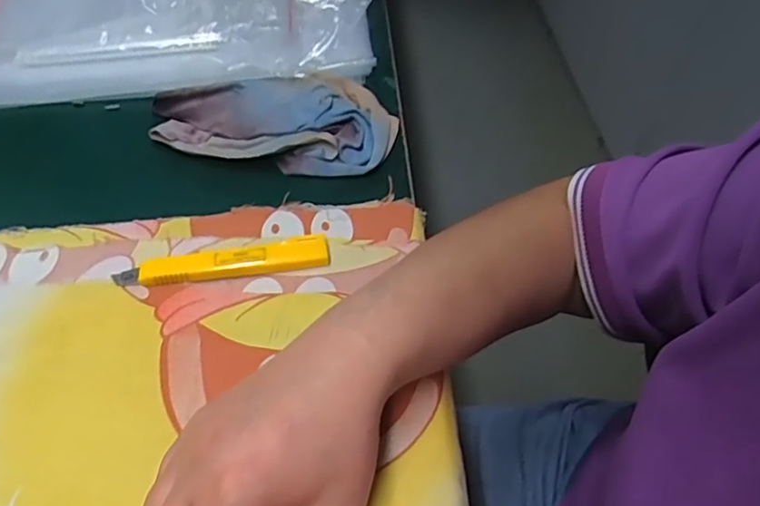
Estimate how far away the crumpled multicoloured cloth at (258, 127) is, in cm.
41.8
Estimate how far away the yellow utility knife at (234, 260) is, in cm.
34.4
